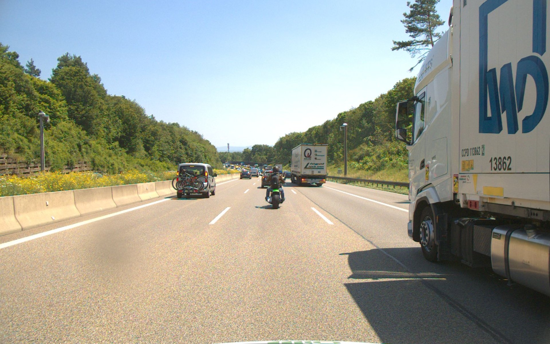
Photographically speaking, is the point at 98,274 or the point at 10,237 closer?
the point at 98,274

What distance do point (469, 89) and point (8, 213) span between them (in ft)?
33.9

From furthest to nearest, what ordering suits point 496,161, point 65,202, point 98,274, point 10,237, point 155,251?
point 65,202 > point 10,237 > point 155,251 > point 98,274 > point 496,161

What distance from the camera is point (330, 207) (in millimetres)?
19694

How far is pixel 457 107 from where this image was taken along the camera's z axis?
6854 mm

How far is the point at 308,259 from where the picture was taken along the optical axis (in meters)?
8.04

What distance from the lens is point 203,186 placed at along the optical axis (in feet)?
79.3

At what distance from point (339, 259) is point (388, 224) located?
5914 mm

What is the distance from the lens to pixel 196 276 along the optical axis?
6675 mm

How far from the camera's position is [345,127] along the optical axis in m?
71.7

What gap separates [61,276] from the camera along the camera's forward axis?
6.77 m

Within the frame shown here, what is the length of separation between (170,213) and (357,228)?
24.2 ft

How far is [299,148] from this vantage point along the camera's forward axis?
48091 mm

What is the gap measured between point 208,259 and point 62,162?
64173 mm

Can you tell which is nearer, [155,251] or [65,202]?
[155,251]

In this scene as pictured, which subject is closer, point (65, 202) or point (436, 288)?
point (436, 288)

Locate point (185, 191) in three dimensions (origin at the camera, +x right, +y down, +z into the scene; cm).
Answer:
(-475, 108, 2328)

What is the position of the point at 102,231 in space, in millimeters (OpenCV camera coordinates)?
(-4458, 1485, 11658)

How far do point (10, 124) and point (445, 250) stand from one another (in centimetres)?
6056

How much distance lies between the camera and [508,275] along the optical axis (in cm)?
587

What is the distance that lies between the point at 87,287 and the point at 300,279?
2.87m

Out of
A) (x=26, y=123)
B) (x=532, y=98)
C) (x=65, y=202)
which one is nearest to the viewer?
(x=532, y=98)

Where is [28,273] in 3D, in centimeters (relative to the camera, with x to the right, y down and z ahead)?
(-375, 149, 691)
